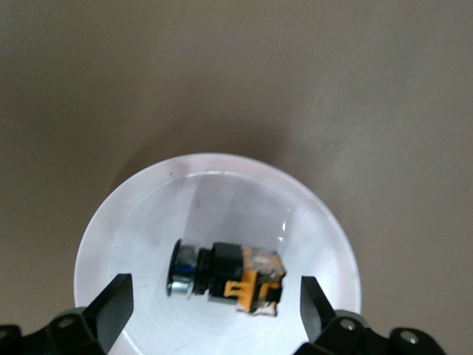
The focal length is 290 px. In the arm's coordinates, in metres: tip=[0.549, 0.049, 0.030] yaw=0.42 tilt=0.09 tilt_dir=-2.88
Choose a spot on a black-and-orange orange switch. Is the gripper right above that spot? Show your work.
Black-and-orange orange switch: pixel (228, 276)
Where the gripper would land: (219, 282)
Error right in the picture ≈ 0.005 m
Error up in the picture ≈ 0.003 m
Picture right, in the arm's axes = (cos(yaw), sin(yaw)) = (cos(0.42), sin(0.42)) = (0.913, 0.408)
Picture up, in the arm's axes = (-sin(yaw), cos(yaw)) = (-0.408, 0.913)
Move = error right × picture right + error up × picture up = 0.005 × (0.913, 0.408) + 0.003 × (-0.408, 0.913) = (0.003, 0.005) m
Target = tip + move = (0.549, 0.049) + (0.003, 0.005) = (0.552, 0.054) m
Distance to move = √(0.003² + 0.005²) = 0.006 m
Lined up (within 0.02 m)? 0.006 < 0.02, so yes
